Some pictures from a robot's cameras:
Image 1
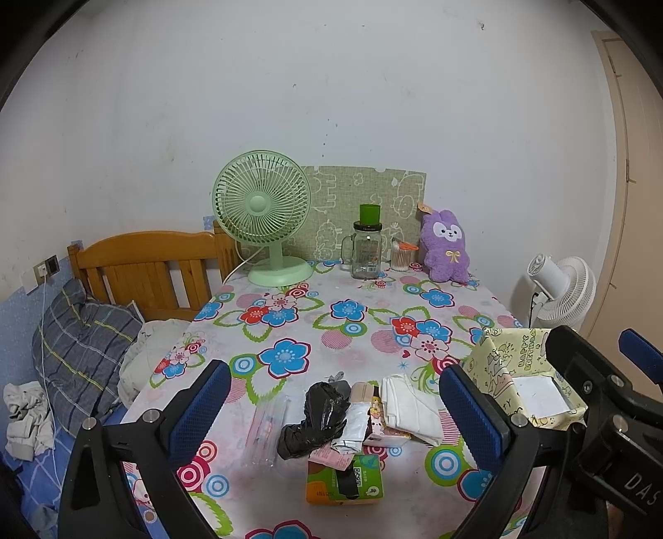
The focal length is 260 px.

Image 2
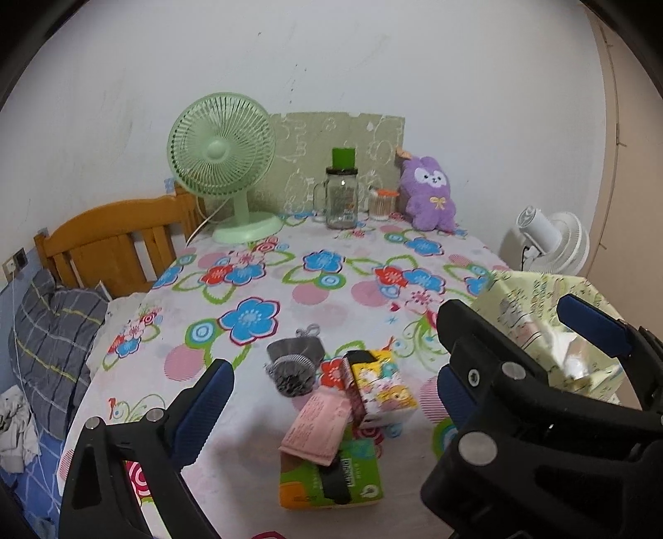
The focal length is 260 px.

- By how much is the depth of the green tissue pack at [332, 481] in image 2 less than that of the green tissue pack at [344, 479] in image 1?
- 5.3 cm
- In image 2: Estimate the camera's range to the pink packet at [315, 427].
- 17.9 cm
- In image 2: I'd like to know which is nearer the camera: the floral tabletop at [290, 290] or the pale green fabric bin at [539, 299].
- the pale green fabric bin
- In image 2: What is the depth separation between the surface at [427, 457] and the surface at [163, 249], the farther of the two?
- 49.1 cm
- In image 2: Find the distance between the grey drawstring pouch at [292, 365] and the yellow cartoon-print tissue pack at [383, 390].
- 8.3 cm
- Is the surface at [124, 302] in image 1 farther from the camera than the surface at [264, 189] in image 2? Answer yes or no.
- yes
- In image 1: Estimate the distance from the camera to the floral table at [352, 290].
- 60.7 cm
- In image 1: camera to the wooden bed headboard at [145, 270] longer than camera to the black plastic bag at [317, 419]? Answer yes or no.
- yes
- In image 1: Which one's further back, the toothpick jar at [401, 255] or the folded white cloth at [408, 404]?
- the toothpick jar
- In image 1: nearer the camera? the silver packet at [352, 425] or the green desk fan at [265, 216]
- the silver packet
